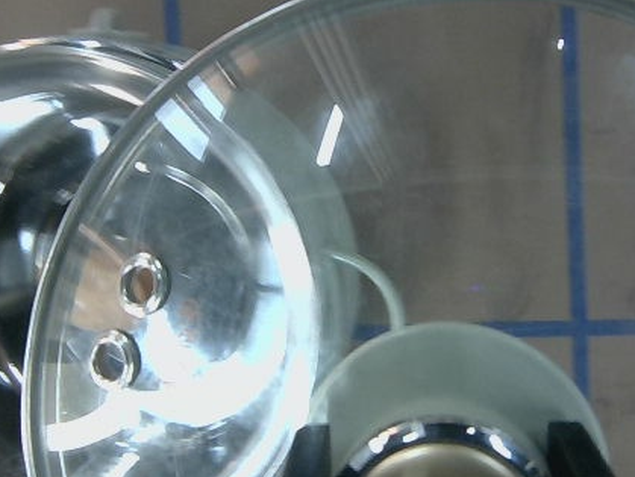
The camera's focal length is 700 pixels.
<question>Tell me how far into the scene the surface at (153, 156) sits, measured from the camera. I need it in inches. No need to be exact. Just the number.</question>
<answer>9</answer>
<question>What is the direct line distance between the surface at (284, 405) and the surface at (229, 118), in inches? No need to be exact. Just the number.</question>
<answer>5</answer>
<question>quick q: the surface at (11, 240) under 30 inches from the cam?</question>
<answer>Yep.</answer>
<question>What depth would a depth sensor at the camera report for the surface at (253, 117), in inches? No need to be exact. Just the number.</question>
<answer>9</answer>
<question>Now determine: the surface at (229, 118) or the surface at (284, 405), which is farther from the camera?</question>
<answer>surface at (284, 405)</answer>
